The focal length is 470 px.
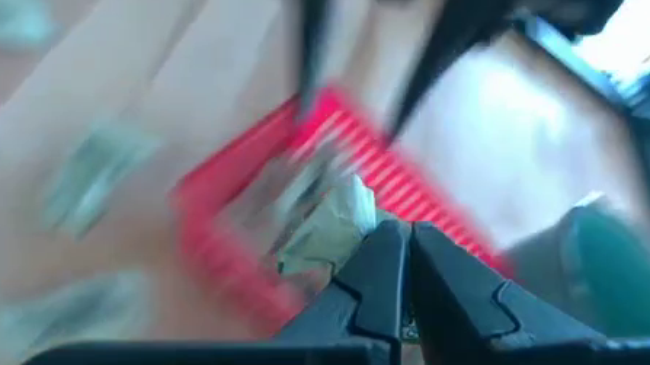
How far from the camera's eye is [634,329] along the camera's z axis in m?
0.263

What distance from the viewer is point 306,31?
190 mm

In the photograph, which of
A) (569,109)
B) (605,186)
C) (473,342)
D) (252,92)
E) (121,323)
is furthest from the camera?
(569,109)

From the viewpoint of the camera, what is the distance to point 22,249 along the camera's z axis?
19.4 cm

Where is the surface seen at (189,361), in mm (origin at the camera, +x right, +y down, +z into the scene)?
(-10, 13, 36)

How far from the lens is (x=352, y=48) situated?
0.368 metres

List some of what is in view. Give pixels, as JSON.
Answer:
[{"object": "pale wrapped packet", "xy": [332, 231]}]

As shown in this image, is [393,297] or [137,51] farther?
[137,51]

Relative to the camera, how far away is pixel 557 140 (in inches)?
19.09

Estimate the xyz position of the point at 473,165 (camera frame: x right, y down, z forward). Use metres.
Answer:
(0.122, -0.014, 0.380)

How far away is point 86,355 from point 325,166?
21.0 centimetres

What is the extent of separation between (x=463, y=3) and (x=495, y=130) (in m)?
0.271

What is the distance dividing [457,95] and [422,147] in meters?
0.093

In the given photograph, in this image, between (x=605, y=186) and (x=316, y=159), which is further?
(x=605, y=186)

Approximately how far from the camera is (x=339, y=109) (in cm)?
24.7

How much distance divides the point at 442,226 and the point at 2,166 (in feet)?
0.665

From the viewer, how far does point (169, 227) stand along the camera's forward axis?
8.95 inches

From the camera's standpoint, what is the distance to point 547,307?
0.066m
